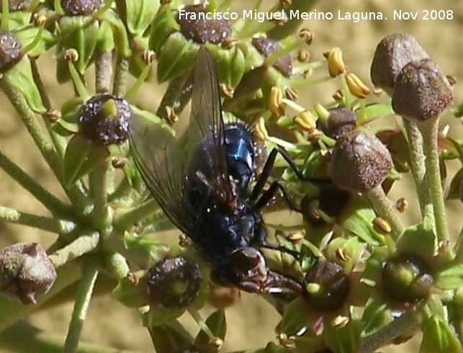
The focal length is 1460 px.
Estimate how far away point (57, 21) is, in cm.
9.0
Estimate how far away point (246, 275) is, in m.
0.082
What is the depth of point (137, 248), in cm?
8.5
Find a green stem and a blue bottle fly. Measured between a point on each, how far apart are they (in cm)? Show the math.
Green stem: at (435, 175), depth ≈ 7.9 cm
Blue bottle fly: at (212, 186), depth ≈ 8.4 cm
Offset across the image ≈ 1.2 cm
Depth offset = 8.4 - 7.9 = 0.5 cm
Total distance = √(offset across the image² + depth offset²) = √(1.2² + 0.5²) = 1.3 cm
